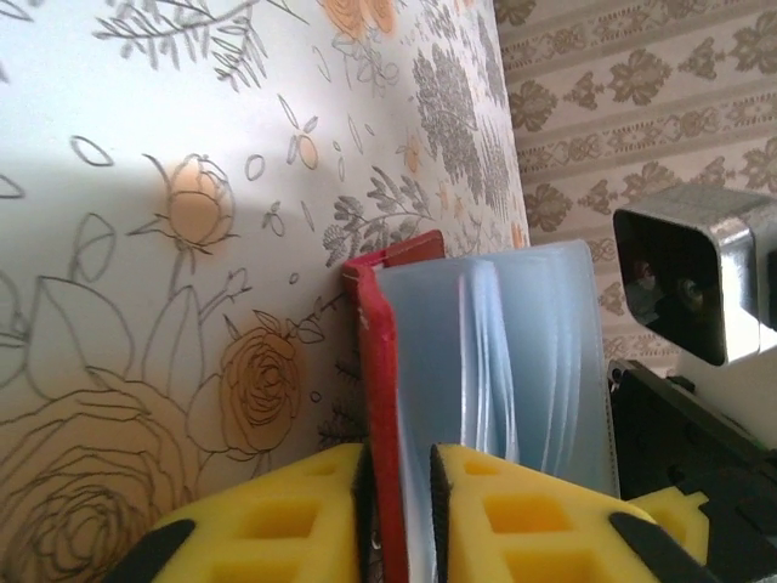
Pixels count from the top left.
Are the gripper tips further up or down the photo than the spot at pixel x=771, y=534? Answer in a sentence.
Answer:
In the photo, the gripper tips appear further up.
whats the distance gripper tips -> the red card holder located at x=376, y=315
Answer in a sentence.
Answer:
Distance from the claw tips to the red card holder located at x=376, y=315 is estimated at 4 centimeters.
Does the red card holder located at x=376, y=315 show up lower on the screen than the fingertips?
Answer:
No.
